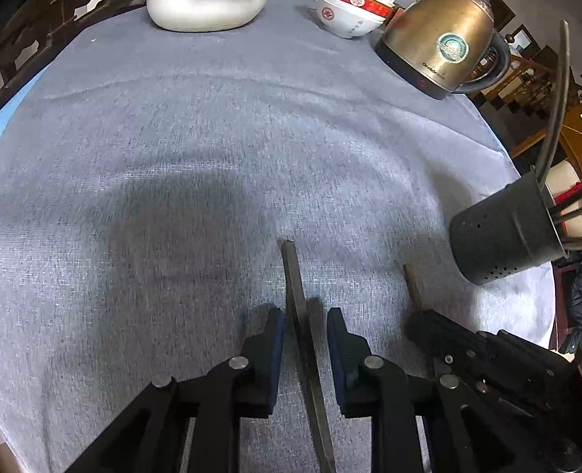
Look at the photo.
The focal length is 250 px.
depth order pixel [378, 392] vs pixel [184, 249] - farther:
pixel [184, 249]
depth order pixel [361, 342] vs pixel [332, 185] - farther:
pixel [332, 185]
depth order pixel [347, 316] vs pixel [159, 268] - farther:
pixel [347, 316]
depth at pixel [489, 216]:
15 centimeters
